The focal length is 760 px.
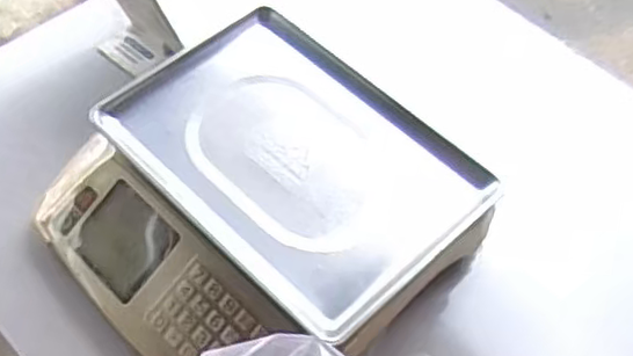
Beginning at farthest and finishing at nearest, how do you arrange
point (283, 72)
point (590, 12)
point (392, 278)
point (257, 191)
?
point (590, 12)
point (283, 72)
point (257, 191)
point (392, 278)

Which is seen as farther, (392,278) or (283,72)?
(283,72)

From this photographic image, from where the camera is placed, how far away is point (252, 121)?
0.772 m

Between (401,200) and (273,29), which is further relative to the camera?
(273,29)

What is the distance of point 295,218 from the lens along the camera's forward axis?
70.4 cm

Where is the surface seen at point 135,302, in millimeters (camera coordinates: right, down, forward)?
(-174, 119, 713)

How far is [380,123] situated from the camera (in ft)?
2.536

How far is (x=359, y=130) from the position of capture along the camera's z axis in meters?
0.771

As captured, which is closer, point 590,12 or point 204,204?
point 204,204

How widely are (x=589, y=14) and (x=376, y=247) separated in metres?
1.947

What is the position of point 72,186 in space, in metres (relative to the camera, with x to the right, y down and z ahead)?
(-0.251, 0.008, 0.765)

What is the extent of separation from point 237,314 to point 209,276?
45 millimetres

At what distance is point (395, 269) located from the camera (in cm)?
65.6

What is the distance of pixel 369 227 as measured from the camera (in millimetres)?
692

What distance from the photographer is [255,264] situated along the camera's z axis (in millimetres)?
672

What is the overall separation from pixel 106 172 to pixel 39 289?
0.447 feet

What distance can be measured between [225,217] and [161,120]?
0.433ft

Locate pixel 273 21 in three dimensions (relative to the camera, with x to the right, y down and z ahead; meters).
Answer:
(-0.049, -0.173, 0.847)

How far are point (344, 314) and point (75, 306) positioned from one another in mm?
277

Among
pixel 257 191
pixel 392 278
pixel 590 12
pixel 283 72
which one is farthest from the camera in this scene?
pixel 590 12

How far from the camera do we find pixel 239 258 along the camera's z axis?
67.8cm

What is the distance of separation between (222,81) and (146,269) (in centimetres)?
21.5

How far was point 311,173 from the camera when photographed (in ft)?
2.425
